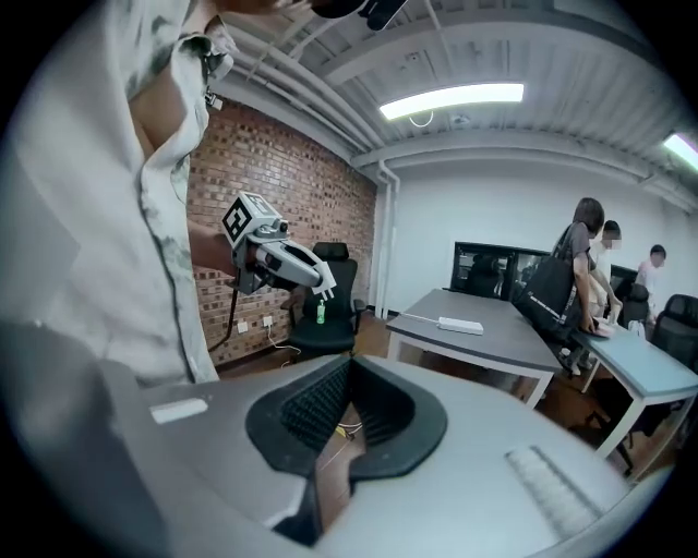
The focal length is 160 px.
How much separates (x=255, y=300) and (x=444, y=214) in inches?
97.92

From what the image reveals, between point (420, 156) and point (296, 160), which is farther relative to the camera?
point (420, 156)

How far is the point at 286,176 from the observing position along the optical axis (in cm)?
134.3

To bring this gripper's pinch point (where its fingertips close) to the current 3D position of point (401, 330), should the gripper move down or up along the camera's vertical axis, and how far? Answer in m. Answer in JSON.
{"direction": "down", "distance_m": 0.189}

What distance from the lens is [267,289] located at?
1382mm

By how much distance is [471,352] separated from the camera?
51.2 cm

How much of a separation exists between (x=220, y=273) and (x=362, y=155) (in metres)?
2.146

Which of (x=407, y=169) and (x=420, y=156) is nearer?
(x=420, y=156)

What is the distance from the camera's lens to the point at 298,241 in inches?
62.16

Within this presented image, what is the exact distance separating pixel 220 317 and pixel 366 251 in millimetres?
2144

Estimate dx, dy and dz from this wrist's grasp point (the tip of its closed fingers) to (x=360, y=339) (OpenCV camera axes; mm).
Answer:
(120, 708, 1777)

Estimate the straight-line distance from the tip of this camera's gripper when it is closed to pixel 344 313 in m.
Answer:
1.348

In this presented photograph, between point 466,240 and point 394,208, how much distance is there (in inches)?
43.67

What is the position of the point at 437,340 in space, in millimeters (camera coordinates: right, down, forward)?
(350, 262, 594)

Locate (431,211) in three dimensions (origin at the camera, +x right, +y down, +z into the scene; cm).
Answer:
(115.1, -91.4, 213.7)

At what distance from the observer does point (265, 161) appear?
1.158 metres

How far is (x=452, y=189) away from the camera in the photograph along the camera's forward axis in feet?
6.321

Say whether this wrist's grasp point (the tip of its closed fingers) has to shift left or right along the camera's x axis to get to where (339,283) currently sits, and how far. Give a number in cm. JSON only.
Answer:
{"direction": "left", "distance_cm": 9.1}

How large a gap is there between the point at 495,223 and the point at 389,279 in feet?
5.370

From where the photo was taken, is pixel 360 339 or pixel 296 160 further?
pixel 360 339

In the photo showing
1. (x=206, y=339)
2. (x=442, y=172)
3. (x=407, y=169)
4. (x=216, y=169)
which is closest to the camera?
(x=216, y=169)

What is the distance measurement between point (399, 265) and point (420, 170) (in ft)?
4.969

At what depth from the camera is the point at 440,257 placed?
2118mm

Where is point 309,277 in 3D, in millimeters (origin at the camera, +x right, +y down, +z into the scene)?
(-58, 2, 226)

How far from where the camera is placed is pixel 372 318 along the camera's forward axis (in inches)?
98.17

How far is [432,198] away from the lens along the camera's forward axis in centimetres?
210.9

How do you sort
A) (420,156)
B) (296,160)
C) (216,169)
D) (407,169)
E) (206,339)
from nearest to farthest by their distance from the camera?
(216,169), (206,339), (296,160), (420,156), (407,169)
